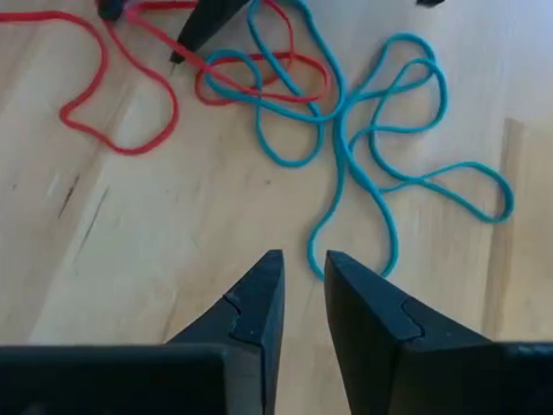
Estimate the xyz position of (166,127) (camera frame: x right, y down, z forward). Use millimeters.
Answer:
(-47, -34, 160)

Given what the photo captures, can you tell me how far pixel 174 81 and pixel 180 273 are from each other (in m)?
0.084

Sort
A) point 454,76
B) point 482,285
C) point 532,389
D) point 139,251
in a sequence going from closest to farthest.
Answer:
point 532,389
point 139,251
point 482,285
point 454,76

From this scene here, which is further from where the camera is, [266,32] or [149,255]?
[266,32]

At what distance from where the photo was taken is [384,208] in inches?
6.68

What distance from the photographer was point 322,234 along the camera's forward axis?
0.164m

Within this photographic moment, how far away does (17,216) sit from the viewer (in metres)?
0.142

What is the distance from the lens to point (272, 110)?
17.1 cm

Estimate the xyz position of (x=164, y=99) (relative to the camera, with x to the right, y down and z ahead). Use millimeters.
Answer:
(-49, -47, 163)

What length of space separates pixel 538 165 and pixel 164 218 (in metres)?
0.188

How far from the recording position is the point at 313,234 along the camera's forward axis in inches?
6.36

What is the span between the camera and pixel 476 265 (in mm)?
174

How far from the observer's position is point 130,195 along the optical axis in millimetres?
152

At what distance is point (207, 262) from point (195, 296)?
0.014m

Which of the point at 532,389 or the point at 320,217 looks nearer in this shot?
the point at 532,389

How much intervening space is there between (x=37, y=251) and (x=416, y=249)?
156mm

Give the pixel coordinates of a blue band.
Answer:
(369,127)

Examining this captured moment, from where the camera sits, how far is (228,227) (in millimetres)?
157
